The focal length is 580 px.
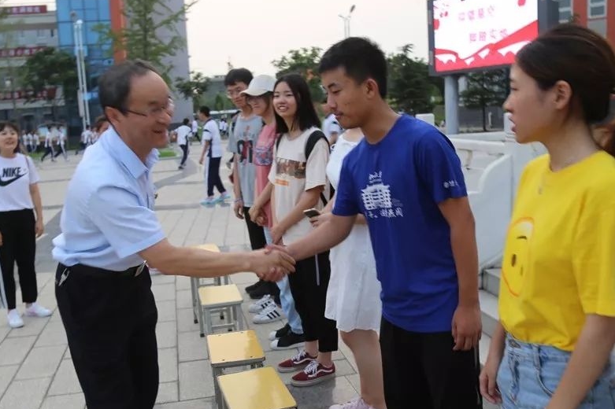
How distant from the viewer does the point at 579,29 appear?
4.90ft

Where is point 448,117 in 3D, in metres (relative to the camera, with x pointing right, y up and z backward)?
(3.88, 2.41, -16.18)

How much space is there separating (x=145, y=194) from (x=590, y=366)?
1707 millimetres

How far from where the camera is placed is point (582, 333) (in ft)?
4.59

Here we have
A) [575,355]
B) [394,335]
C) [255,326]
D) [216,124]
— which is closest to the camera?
[575,355]

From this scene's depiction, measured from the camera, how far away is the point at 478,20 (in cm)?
1258

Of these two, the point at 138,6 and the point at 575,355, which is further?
the point at 138,6

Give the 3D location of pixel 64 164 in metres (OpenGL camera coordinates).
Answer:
(-10.64, 1.74, -24.80)

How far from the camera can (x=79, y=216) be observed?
84.6 inches

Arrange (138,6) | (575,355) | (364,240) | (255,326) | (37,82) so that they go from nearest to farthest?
(575,355) < (364,240) < (255,326) < (138,6) < (37,82)

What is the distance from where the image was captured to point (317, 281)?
11.8 ft

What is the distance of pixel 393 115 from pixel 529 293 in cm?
90

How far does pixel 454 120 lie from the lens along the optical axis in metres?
16.0

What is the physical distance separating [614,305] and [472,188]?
5.61 meters

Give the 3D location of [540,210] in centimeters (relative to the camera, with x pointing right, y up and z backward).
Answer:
(59, -1, -151)

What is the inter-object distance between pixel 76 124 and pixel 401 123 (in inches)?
1844

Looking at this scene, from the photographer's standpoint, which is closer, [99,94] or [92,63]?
[99,94]

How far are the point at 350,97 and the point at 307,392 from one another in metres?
2.11

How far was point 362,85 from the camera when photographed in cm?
217

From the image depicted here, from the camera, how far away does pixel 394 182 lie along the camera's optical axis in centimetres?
202

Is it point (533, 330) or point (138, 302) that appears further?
point (138, 302)

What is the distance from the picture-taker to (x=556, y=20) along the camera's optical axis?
446 inches

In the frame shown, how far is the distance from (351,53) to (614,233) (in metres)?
1.18
